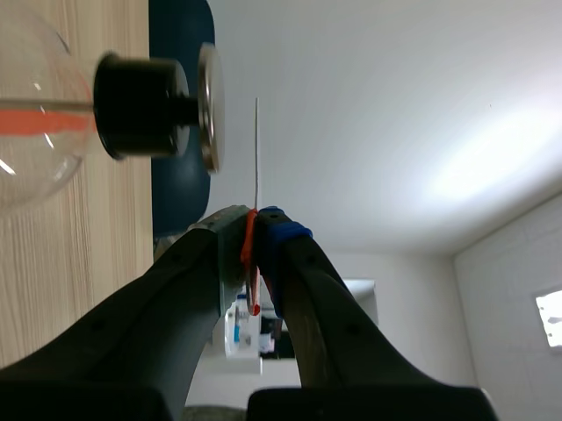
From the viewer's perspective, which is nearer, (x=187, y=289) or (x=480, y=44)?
(x=187, y=289)

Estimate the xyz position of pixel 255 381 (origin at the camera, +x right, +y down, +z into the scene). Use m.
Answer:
(-0.199, 1.137, 2.242)

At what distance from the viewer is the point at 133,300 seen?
0.071 metres

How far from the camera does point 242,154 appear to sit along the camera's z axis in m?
1.541

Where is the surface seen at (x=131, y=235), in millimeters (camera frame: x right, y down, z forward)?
(-202, 35, 446)

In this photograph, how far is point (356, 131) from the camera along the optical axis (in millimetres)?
1394

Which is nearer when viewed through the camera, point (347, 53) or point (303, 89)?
point (347, 53)

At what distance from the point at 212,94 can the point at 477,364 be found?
9.344 feet

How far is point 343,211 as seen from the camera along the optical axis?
2.040 metres

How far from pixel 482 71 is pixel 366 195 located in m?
0.860

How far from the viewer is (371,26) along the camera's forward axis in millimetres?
983

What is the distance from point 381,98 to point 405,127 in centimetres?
20.3

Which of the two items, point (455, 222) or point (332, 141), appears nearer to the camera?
point (332, 141)

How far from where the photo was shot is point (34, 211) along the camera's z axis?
0.257 m

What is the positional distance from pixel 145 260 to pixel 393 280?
2.388m

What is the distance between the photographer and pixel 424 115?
130.4 centimetres

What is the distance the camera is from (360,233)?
7.627 feet
